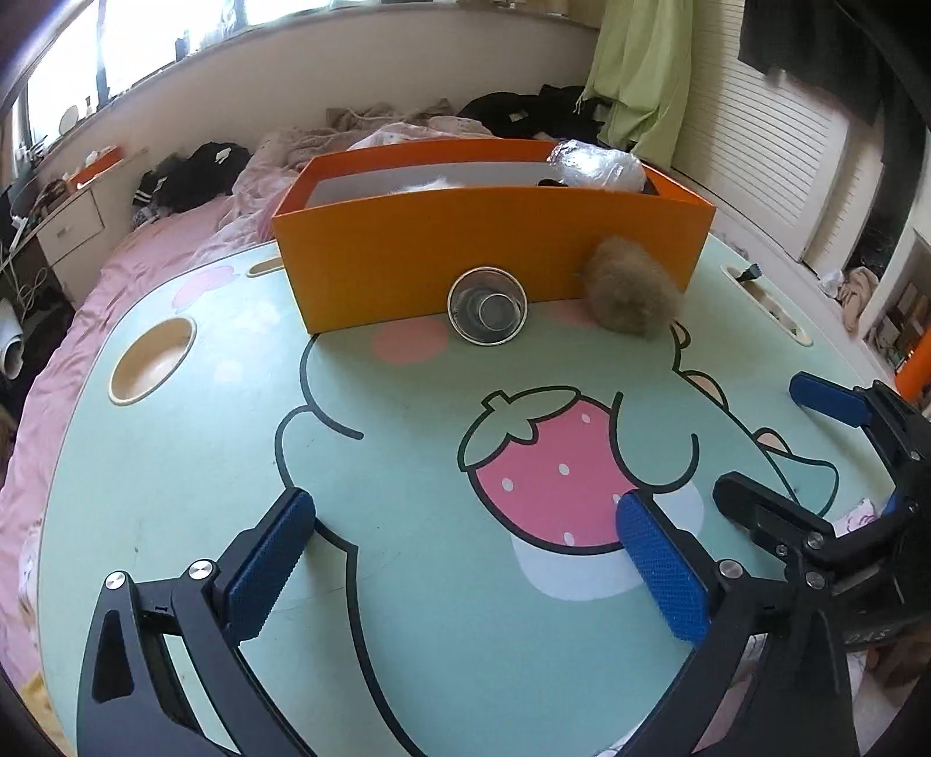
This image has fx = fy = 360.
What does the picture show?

Black gripper fingers with blue pads reach over a pale green table with a cartoon design, holding an orange box, a small metal cup and a fluffy brown object, in a bedroom.

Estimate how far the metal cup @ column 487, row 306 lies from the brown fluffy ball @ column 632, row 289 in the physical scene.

74 mm

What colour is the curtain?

Light green

